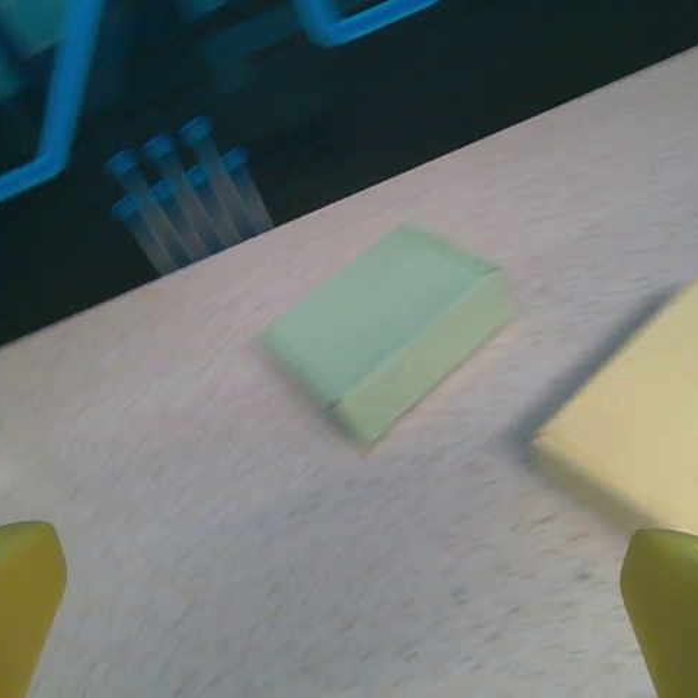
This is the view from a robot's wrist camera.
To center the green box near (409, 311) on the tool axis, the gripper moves 46 mm right and 84 mm down.
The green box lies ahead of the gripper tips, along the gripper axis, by 296 mm.
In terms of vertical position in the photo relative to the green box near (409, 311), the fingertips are further down.
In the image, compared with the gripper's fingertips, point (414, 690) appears lower.
